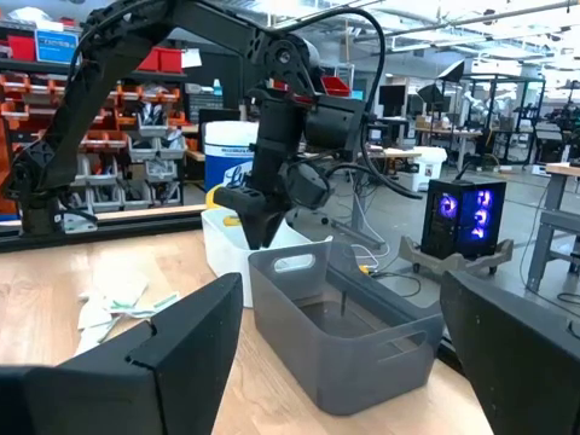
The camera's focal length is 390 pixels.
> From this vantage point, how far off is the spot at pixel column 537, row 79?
That's 460.8 cm.
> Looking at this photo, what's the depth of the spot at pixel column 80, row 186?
Estimated at 214.7 cm.
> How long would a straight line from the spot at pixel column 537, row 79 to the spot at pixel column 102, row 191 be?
About 497.5 cm.
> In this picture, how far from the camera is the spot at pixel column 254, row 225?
Around 49.3 cm.
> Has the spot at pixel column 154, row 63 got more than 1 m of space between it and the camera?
Yes.
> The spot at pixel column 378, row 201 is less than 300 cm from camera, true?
No.
